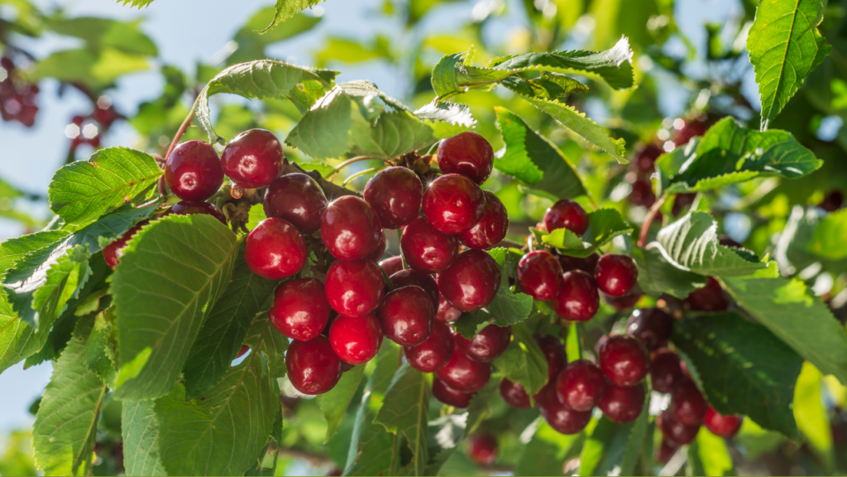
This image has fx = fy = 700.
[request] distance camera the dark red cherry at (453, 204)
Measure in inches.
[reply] 10.3 inches
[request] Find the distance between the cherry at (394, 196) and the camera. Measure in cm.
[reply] 27.2 centimeters
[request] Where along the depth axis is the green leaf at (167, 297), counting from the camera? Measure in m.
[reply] 0.237 meters
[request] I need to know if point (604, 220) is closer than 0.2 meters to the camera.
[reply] no
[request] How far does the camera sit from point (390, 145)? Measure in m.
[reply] 0.244 meters
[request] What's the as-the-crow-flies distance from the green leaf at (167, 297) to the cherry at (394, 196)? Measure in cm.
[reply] 9.0 centimeters
